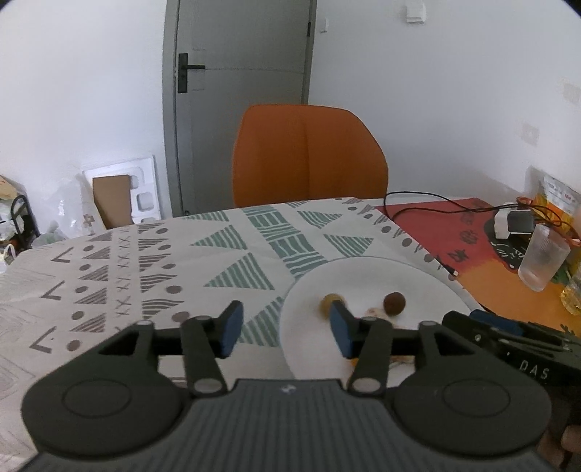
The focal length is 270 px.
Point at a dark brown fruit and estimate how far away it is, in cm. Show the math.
Location: (394, 303)
Opposite edges: (383, 309), (405, 298)
Size in the image = √((405 - 383)² + (309 - 298)²) = 25 px
Real size ≈ 2.5 cm
Depth = focal length · real size / size in the image = 270 · 2.5 / 25 = 27.0 cm
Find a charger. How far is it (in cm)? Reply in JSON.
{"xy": [508, 223], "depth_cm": 43.7}
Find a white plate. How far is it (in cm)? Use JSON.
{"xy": [366, 272], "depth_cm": 29.1}
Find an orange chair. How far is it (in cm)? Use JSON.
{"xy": [308, 155], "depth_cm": 73.1}
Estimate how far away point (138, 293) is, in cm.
26.6
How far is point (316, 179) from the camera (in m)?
0.751
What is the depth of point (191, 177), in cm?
149.9
